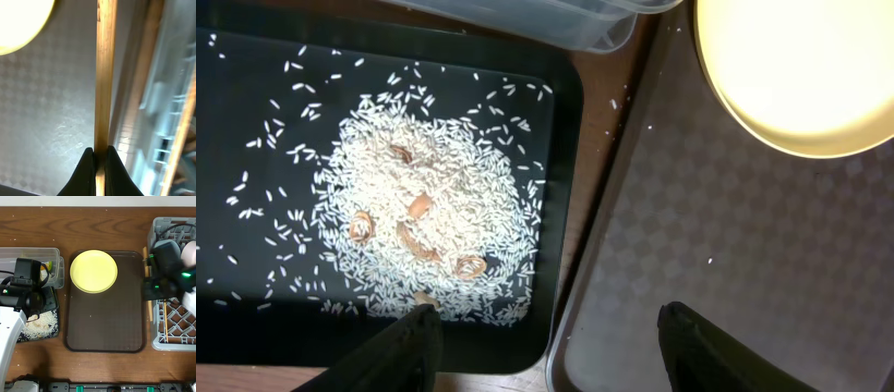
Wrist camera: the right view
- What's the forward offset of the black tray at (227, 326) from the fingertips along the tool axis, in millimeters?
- 91 mm more.
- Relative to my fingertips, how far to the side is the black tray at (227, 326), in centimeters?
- I'd say 20.0 cm left.
